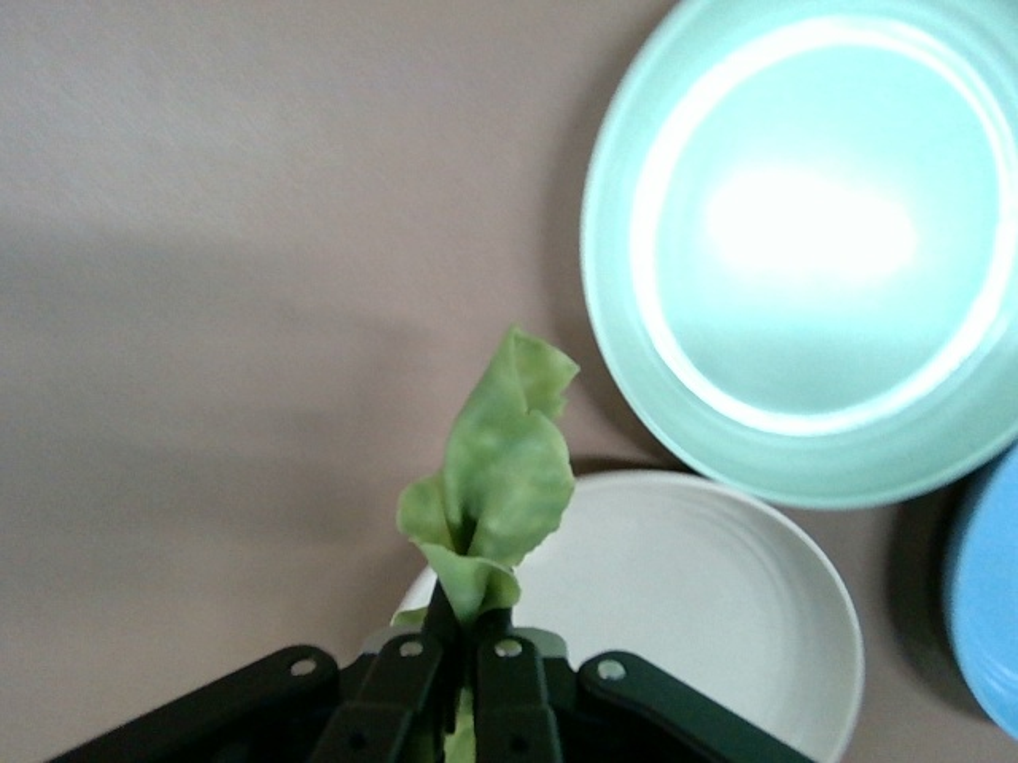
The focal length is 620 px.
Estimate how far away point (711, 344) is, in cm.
23.3
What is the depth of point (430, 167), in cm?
22.1
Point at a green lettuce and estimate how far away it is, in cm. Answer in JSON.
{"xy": [500, 469], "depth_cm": 14.1}
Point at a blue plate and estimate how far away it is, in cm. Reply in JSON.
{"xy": [996, 620], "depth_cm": 26.1}
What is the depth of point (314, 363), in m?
0.234
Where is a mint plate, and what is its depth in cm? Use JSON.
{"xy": [812, 239], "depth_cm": 22.8}
